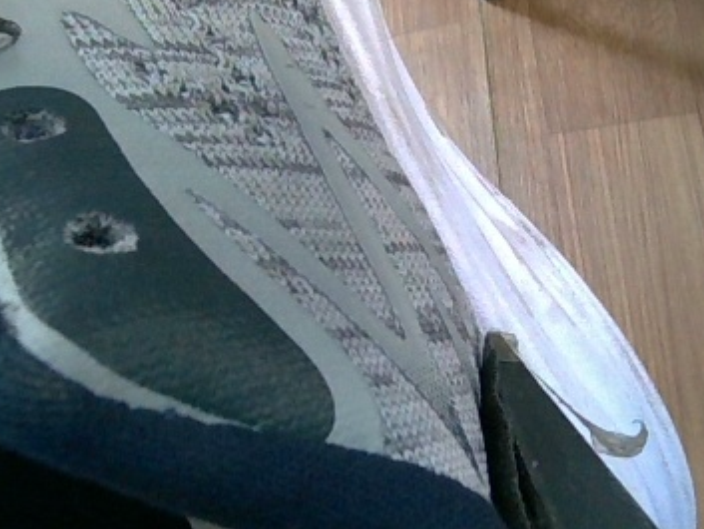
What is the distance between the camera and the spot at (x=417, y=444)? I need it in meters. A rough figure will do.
Approximately 0.07 m
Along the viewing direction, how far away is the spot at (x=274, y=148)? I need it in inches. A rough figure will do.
Approximately 3 in
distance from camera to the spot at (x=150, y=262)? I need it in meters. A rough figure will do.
Approximately 0.07 m
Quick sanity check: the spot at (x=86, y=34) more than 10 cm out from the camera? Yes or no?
No
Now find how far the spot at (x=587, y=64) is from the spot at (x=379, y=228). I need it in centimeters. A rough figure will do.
Approximately 54 cm
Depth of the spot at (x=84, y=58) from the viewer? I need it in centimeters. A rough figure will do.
Approximately 8 cm
